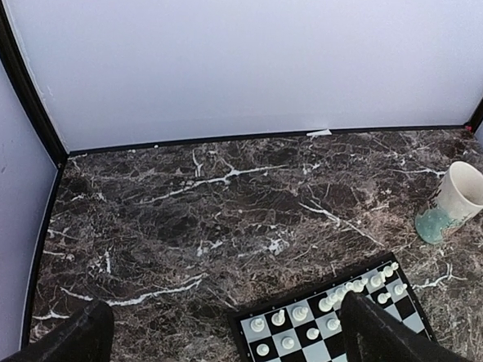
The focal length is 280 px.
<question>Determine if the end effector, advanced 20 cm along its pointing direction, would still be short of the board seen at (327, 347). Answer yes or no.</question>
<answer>No.</answer>
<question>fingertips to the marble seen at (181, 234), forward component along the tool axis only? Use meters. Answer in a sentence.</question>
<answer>Moving straight along its axis, the tool tip reaches the level of the marble seen at (181, 234) after 0.294 m.</answer>
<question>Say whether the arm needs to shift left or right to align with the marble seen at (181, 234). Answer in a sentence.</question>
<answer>Relative to the gripper, the marble seen at (181, 234) is on the left.</answer>
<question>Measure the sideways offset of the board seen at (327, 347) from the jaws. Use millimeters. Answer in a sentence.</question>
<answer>Measured left/right from the fingertips, the board seen at (327, 347) sits 137 mm to the right.</answer>
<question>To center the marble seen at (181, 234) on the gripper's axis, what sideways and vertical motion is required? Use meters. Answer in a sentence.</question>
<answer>The in-plane displacement from the gripper axis to the marble seen at (181, 234) amounts to 0.067 m to the left and 0.191 m down.</answer>
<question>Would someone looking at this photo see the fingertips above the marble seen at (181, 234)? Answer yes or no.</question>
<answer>No.</answer>
